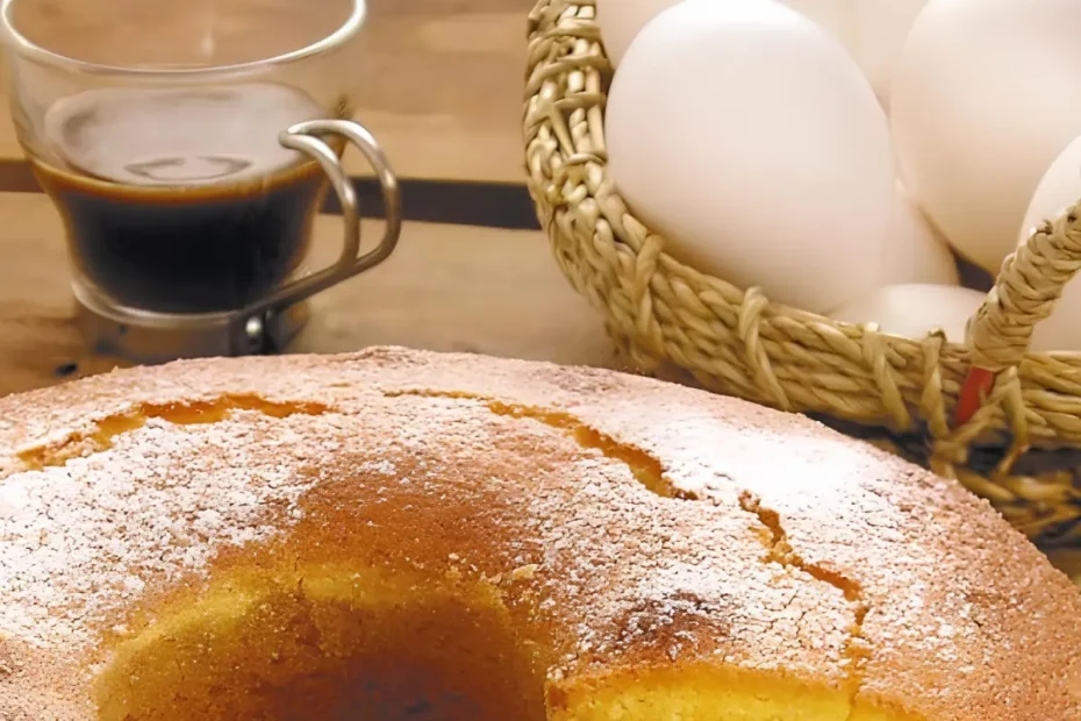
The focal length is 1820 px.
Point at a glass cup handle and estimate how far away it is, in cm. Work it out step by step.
Position in the image: (350, 208)
Opposite edges: (320, 292), (357, 122)
Span in the image = √((357 − 320)² + (292 − 122)²) = 174 px
Physical span ≈ 3.4 cm
Depth = focal length × physical span / span in the image = 1820 × 3.4 / 174 = 35.6 cm
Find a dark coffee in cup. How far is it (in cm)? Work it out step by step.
Position in the image: (181, 191)
Opposite edges: (35, 172), (316, 207)
Span in the image = √((316 − 35)² + (207 − 172)²) = 283 px
Physical span ≈ 5.5 cm
Depth = focal length × physical span / span in the image = 1820 × 5.5 / 283 = 35.4 cm
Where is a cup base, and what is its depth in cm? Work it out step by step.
Position in the image: (181, 332)
Opposite edges: (79, 327), (295, 336)
Span in the image = √((295 − 79)² + (336 − 327)²) = 216 px
Physical span ≈ 4.3 cm
Depth = focal length × physical span / span in the image = 1820 × 4.3 / 216 = 36.2 cm
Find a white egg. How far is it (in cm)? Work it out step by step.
Position in the image: (915, 309)
Opposite edges: (829, 314), (979, 308)
Span in the image = √((979 − 829)² + (314 − 308)²) = 150 px
Physical span ≈ 2.7 cm
Depth = focal length × physical span / span in the image = 1820 × 2.7 / 150 = 32.8 cm
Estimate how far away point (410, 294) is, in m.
0.385
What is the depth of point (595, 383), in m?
0.307
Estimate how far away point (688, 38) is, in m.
0.328
